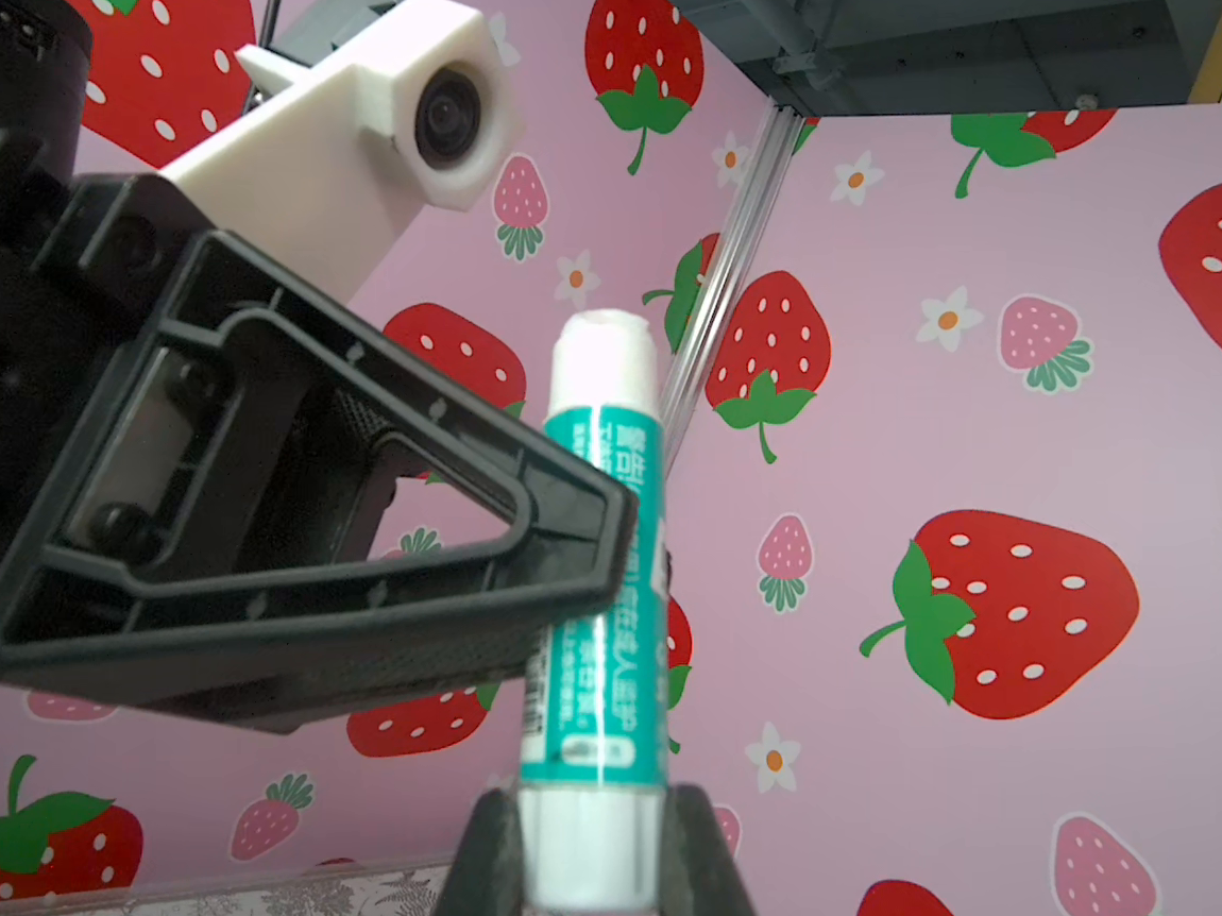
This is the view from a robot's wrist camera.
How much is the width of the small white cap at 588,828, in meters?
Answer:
Something like 0.016 m.
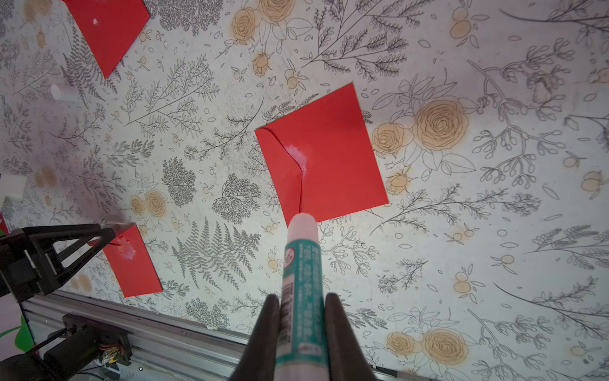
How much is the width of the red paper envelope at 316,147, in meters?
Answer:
Something like 0.103 m.
